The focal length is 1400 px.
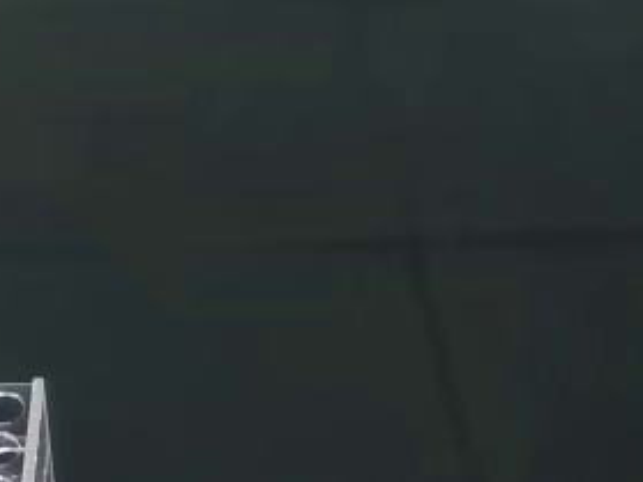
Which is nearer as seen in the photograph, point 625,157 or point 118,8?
point 625,157

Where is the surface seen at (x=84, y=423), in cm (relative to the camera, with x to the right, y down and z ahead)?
(-11.8, 9.1, 69.2)

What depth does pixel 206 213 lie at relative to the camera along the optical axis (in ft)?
2.74

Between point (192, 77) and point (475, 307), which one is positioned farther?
point (192, 77)

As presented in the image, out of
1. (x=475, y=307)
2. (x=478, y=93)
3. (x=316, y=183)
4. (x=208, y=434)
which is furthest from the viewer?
(x=478, y=93)

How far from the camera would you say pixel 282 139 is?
899mm

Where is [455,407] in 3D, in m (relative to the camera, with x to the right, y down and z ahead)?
(0.067, 0.084, 0.718)

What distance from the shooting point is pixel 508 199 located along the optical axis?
33.90 inches

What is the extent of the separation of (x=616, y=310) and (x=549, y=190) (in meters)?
0.11

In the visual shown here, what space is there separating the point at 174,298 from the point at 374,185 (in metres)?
0.16

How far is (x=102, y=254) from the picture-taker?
79.7 centimetres

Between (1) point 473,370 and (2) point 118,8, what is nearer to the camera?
(1) point 473,370

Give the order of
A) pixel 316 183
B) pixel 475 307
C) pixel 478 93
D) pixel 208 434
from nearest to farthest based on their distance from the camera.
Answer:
pixel 208 434
pixel 475 307
pixel 316 183
pixel 478 93

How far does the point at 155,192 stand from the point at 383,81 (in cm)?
19.6

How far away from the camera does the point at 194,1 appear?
3.399 ft

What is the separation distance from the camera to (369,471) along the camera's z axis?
679mm

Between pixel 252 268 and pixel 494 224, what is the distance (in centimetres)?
14.9

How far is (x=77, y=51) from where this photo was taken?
3.191 ft

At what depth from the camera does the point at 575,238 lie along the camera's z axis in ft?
2.74

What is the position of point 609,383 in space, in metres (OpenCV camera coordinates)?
(0.147, 0.074, 0.739)

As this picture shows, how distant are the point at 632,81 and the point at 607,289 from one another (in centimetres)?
22.6

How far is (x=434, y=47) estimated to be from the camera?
99.8 cm

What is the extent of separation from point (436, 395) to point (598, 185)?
218mm
